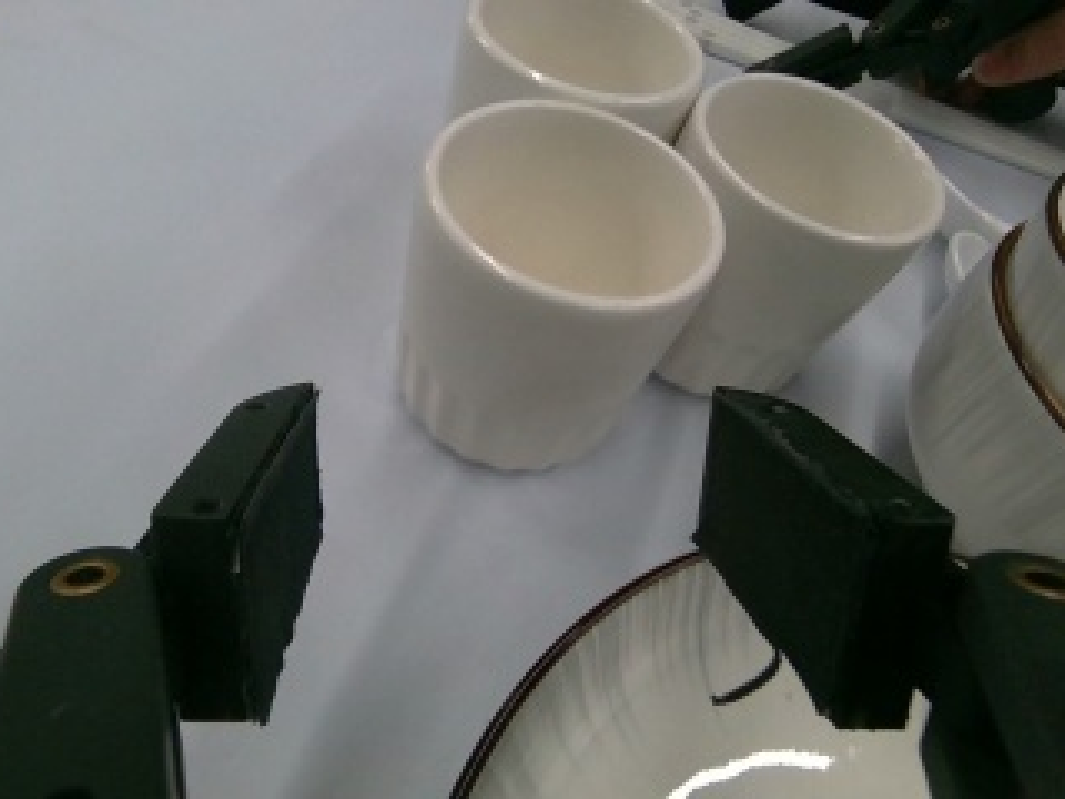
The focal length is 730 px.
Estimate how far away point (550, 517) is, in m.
0.179
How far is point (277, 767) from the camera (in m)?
0.138
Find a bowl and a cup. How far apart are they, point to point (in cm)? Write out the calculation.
Bowl: at (614, 724), depth ≈ 13.0 cm
Cup: at (570, 224), depth ≈ 18.0 cm
Difference in the image plane ≈ 10.2 cm
Depth difference = 18.0 - 13.0 = 5.0 cm
Straight-line distance = √(difference in the image plane² + depth difference²) = √(10.2² + 5.0²) = 11.4 cm
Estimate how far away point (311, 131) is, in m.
0.250
